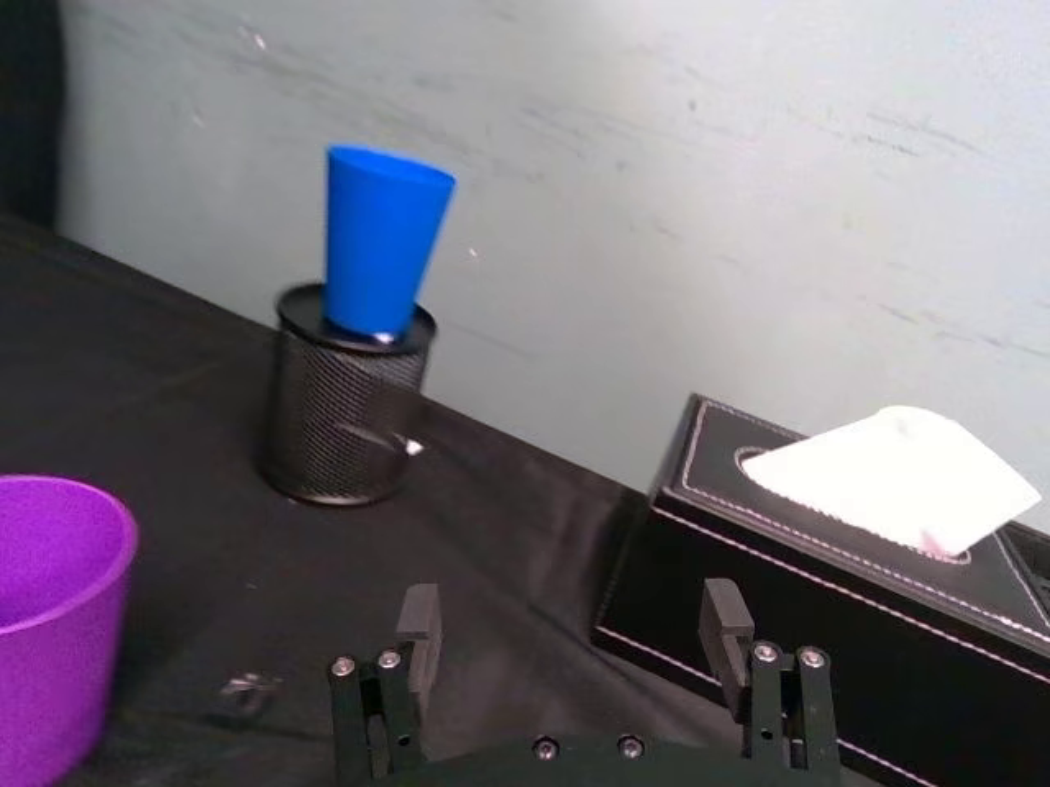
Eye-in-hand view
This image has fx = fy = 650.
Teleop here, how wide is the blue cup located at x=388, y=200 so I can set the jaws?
4.9 centimetres

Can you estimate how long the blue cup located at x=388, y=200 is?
9.3 centimetres

